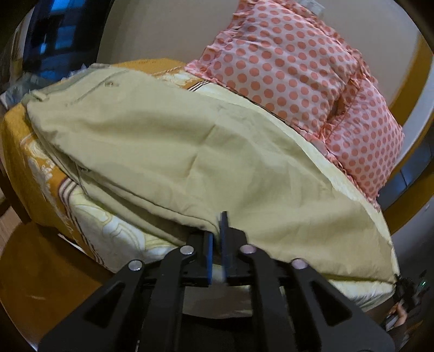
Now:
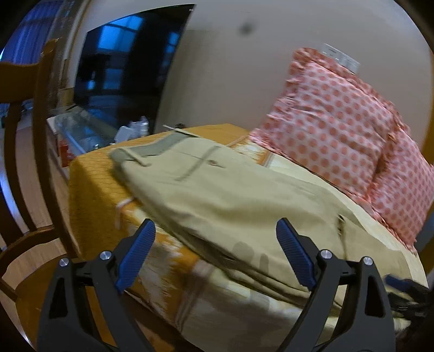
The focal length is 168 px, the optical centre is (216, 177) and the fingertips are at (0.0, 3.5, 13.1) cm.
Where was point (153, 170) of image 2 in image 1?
[50, 103]
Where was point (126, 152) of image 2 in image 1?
[32, 94]
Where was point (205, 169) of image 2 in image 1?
[99, 90]
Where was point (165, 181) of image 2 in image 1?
[53, 109]
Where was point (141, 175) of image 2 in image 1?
[36, 108]
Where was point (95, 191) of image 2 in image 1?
[12, 138]
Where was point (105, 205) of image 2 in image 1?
[16, 147]
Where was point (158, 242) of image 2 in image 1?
[39, 166]
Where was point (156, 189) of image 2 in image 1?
[39, 116]
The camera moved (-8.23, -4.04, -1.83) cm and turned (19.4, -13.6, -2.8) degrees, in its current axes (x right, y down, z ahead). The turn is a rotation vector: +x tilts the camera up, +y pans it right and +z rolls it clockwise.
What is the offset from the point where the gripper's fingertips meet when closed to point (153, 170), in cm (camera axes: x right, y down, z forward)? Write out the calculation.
In image 1: (50, 103)
Lens distortion: too large to triangulate
Depth ~ 18.0 cm
Right of the camera ~ -7.1 cm
Down from the camera ~ -0.8 cm
From the fingertips = (right, down, depth) - fingertips = (-7.1, -0.8, 18.0) - (0.0, 3.5, 13.1) = (-7.1, -4.3, 4.9) cm
Between the fingers? no
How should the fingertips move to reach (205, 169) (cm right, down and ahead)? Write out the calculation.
In image 1: (99, 90)
Lens distortion: too large to triangulate
Depth ~ 21.8 cm
Right of the camera = (x - centre x) * depth / focal length = (205 - 216) * 21.8 / 168 = -1.4 cm
Down from the camera = (y - centre y) * depth / focal length = (169 - 177) * 21.8 / 168 = -1.0 cm
From the fingertips = (right, down, depth) - fingertips = (-1.4, -1.0, 21.8) - (0.0, 3.5, 13.1) = (-1.4, -4.5, 8.7) cm
Between the fingers? no
